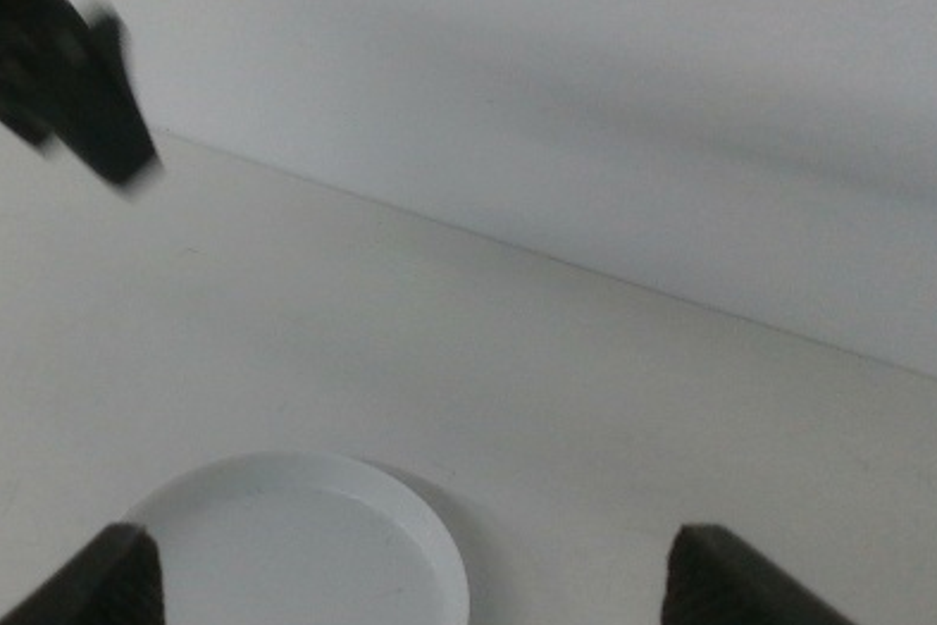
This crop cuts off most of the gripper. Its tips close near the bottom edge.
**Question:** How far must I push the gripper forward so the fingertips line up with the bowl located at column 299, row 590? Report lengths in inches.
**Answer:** 13.9in

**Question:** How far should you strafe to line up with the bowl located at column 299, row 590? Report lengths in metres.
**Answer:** left: 0.036m

